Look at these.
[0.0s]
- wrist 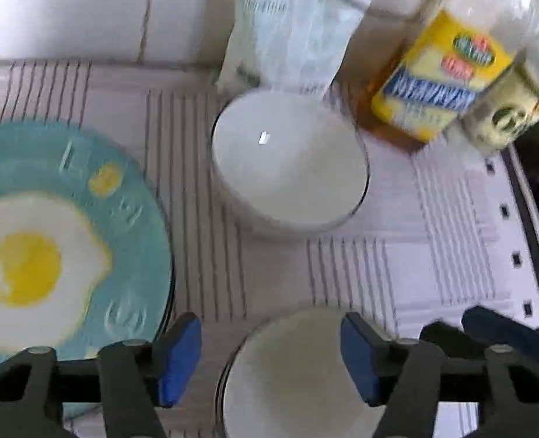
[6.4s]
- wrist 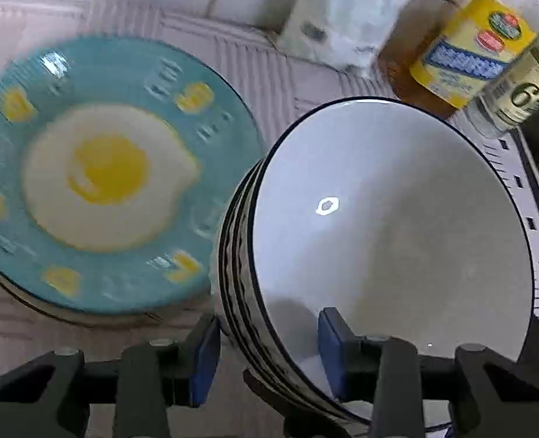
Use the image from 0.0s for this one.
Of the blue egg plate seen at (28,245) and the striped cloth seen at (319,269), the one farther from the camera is the striped cloth.
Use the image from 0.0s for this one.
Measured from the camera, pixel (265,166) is 34 cm away.
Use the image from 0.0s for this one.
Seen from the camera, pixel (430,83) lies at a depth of 34 cm.
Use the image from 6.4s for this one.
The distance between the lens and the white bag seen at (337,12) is 35 cm.
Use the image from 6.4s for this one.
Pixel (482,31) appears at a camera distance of 35 cm.
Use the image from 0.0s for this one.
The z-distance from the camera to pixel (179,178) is 34 cm.
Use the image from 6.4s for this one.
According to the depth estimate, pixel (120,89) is 30 cm from the camera.
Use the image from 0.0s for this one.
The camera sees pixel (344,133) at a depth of 34 cm.
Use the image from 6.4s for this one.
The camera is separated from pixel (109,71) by 30 cm.
